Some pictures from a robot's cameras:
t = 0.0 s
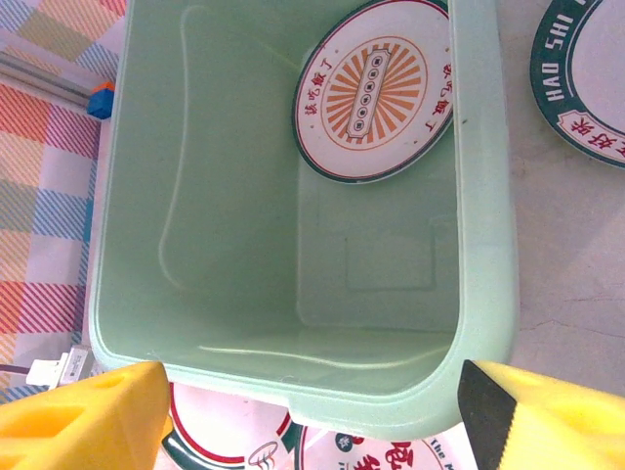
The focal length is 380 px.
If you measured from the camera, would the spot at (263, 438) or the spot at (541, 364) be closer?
The spot at (541, 364)
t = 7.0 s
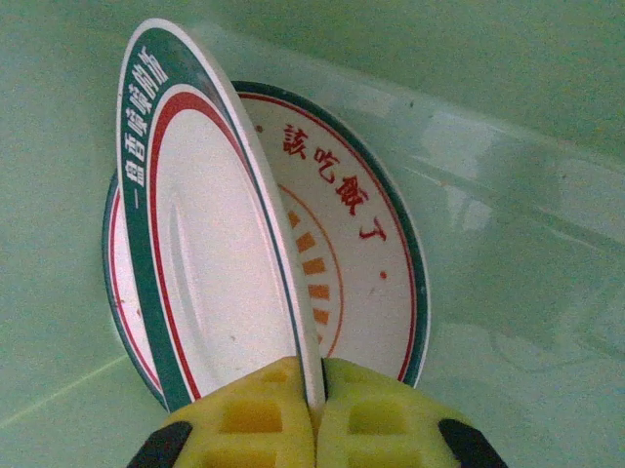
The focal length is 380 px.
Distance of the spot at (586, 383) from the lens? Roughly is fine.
About 137 millimeters
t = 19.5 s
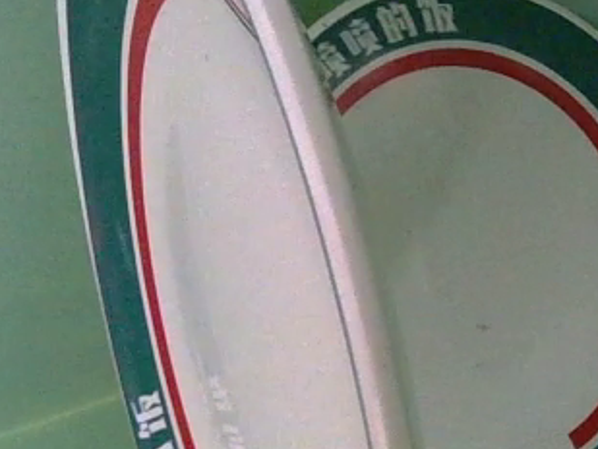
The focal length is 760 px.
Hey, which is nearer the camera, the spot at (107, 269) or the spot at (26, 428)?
The spot at (107, 269)
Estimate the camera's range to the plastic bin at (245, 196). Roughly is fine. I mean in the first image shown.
About 352 millimeters
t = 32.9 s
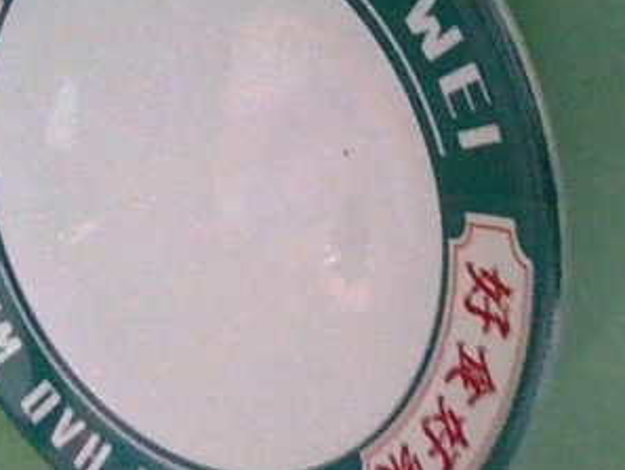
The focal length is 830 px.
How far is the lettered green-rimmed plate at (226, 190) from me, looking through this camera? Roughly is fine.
About 190 millimeters
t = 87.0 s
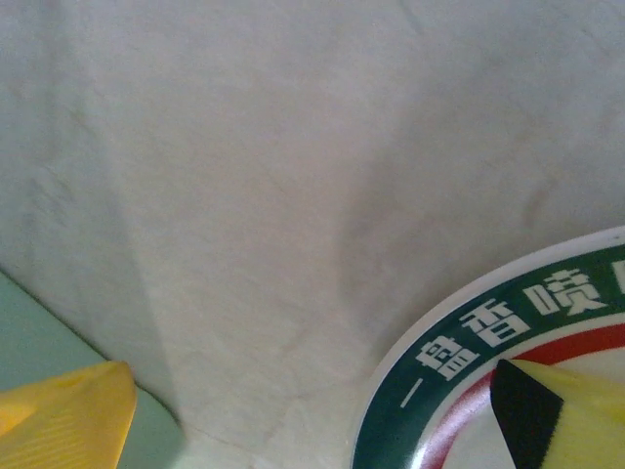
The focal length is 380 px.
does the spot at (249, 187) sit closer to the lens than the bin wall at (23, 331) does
Yes
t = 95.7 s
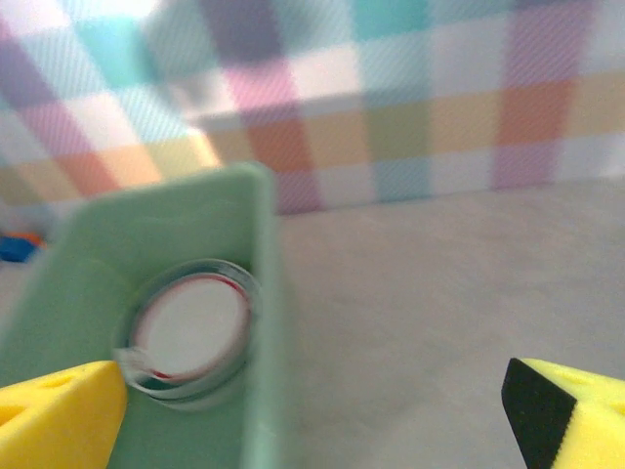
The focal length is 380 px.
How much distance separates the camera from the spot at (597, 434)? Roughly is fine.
About 65 millimeters
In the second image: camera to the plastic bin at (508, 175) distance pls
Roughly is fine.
About 141 millimeters
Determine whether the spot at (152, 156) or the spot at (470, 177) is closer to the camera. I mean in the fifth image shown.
The spot at (470, 177)
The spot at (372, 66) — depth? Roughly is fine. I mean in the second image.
About 158 millimeters
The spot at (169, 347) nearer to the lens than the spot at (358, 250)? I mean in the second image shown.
No
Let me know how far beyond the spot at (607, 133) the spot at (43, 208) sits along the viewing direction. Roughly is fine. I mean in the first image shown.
About 462 millimeters
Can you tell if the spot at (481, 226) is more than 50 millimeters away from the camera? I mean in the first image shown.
Yes
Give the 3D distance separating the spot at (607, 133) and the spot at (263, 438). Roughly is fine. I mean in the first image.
About 388 millimeters
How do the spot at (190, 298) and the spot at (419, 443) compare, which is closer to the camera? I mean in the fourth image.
The spot at (419, 443)
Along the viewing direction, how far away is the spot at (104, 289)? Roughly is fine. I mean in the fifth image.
About 146 millimeters
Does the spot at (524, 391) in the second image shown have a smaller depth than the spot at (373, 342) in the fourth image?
Yes
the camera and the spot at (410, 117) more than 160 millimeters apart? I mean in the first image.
Yes
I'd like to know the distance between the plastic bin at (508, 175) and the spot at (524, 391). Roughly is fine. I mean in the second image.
About 83 millimeters
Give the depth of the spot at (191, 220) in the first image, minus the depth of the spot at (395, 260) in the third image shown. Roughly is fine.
52 millimeters
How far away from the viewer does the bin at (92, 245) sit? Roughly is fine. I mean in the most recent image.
About 446 millimeters
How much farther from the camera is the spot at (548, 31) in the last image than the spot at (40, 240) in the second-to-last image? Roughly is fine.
286 millimeters
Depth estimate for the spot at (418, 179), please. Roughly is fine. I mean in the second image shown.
About 155 millimeters
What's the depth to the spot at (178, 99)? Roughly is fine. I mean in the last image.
About 545 millimeters
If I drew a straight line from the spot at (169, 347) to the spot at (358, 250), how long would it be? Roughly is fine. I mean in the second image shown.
About 114 millimeters
